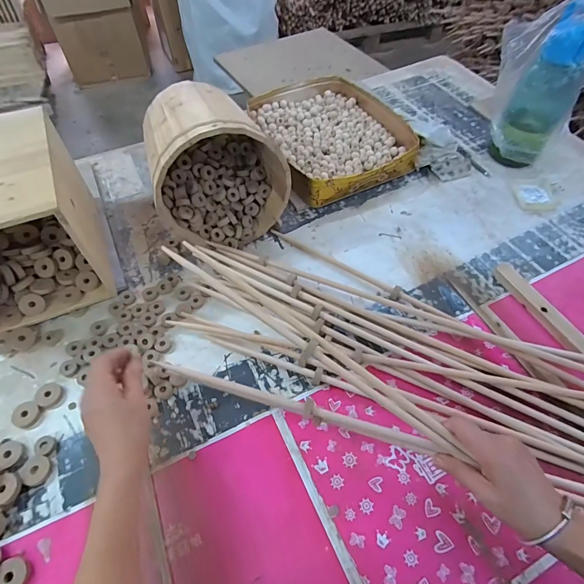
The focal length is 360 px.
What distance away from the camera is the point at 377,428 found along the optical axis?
445 millimetres

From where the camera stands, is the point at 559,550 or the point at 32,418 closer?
the point at 559,550

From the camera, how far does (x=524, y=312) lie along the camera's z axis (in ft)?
1.945

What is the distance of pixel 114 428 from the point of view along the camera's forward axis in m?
0.384

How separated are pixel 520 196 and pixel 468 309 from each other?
0.322 m

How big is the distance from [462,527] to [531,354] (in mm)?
262

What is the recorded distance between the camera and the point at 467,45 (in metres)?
1.396

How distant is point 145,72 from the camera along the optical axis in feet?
7.040

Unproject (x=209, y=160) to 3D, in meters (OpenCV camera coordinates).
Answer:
(-0.149, -0.237, 0.655)

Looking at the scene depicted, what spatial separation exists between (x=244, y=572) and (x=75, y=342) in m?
0.409

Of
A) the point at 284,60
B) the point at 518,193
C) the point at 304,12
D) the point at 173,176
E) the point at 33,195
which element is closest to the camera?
the point at 33,195

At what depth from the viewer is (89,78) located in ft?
6.897

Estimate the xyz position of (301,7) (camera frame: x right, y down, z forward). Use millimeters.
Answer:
(53, -1629, 2075)

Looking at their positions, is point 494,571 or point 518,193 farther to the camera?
point 518,193

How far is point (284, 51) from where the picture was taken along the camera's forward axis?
149.9 cm

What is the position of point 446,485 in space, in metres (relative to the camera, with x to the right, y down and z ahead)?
(0.194, 0.243, 0.455)

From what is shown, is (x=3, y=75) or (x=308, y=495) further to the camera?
(x=3, y=75)

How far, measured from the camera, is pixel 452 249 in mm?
680

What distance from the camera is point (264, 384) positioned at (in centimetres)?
54.1

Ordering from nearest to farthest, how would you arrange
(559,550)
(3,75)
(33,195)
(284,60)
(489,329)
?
(559,550) < (33,195) < (489,329) < (284,60) < (3,75)

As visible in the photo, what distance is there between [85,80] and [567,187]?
244.6 centimetres

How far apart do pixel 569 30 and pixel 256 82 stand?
1.079 metres

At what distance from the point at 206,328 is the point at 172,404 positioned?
0.418 feet
